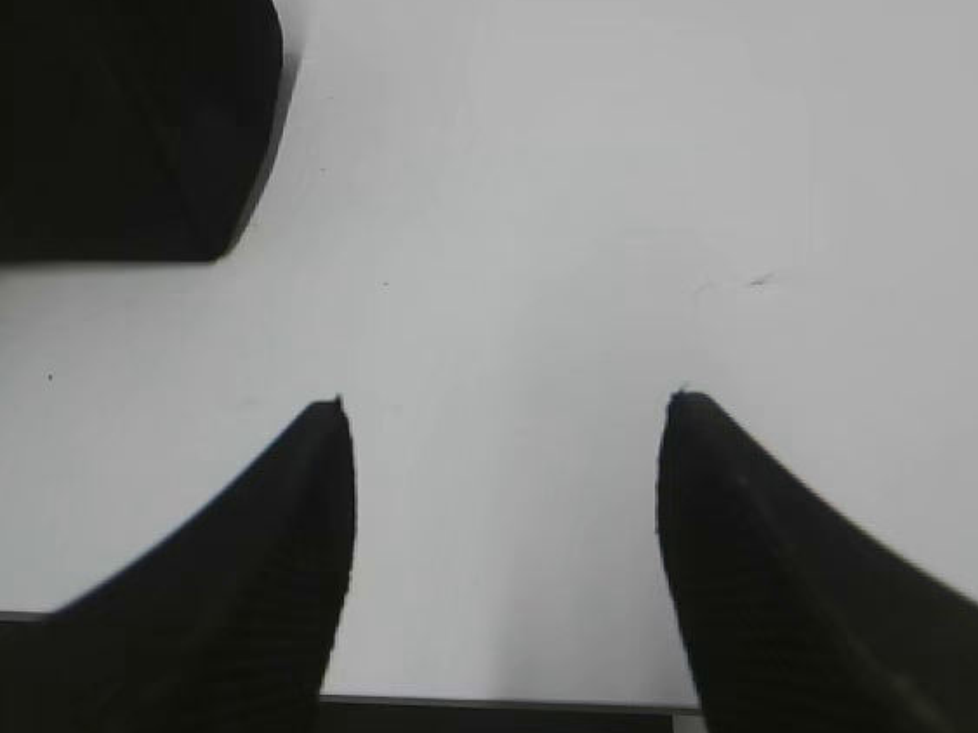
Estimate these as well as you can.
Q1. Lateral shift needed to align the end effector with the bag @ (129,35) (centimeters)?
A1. That's 14.5cm to the left.

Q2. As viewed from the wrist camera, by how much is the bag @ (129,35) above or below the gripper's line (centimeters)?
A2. A correction of 2.4cm up.

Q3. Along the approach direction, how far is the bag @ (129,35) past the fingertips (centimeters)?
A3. Around 25.5cm to go.

